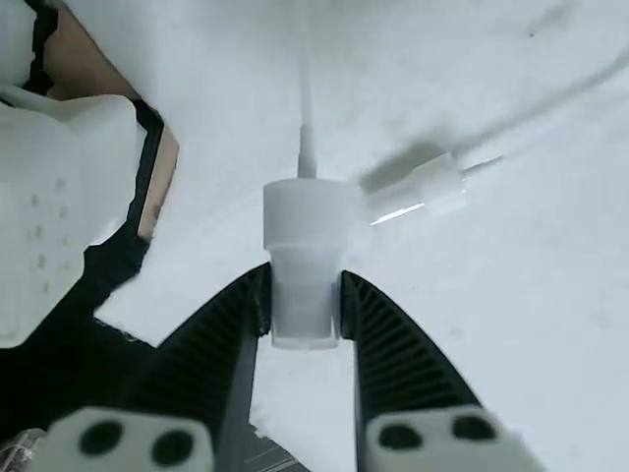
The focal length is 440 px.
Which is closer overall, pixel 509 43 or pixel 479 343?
pixel 509 43

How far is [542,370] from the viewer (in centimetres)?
23.6

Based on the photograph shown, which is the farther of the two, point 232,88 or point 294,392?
point 294,392

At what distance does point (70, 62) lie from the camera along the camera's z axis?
0.657 ft

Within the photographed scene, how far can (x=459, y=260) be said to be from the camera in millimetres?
209

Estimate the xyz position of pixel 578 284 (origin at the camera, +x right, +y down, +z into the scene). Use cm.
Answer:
(12.2, 2.3, 21.2)

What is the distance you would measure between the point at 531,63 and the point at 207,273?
0.18 m

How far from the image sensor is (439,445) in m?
0.07

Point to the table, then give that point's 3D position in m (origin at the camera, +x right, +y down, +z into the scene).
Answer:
(511, 335), at (0.096, 0.051, 0.226)

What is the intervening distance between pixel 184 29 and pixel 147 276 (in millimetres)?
134

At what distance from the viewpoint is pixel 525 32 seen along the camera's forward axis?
6.59 inches

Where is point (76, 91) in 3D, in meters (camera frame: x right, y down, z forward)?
(-0.114, -0.067, 0.206)

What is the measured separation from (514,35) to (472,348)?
0.487 feet

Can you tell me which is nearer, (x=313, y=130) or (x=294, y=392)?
(x=313, y=130)

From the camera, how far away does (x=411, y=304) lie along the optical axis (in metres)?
0.22

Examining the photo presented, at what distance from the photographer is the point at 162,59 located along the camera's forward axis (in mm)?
187

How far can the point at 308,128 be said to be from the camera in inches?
7.39

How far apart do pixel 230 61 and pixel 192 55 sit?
0.02 m
